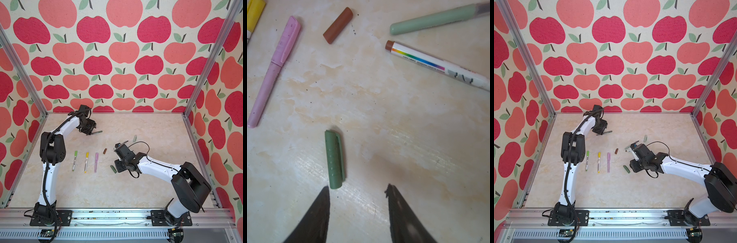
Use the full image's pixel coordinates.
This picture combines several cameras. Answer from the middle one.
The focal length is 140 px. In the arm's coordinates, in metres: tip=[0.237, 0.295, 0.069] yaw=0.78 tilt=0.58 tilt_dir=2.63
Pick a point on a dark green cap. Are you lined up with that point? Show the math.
Dark green cap: pixel (334, 160)
Going straight down, the gripper lands at: (366, 169)
Error right in the image ≈ -0.032 m
Error up in the image ≈ 0.010 m
Image right, in the arm's axes = (cos(yaw), sin(yaw)) = (cos(0.78), sin(0.78)) = (0.711, 0.703)
Image up, in the arm's axes = (-sin(yaw), cos(yaw)) = (-0.703, 0.711)
Move = error right × image right + error up × image up = -0.032 × (0.711, 0.703) + 0.010 × (-0.703, 0.711) = (-0.030, -0.015) m
Target = tip + move = (0.237, 0.295) + (-0.030, -0.015) = (0.207, 0.280) m
Distance to move = √((-0.030)² + (-0.015)²) = 0.034 m
Lined up (within 0.02 m)? 0.034 ≥ 0.02, so no
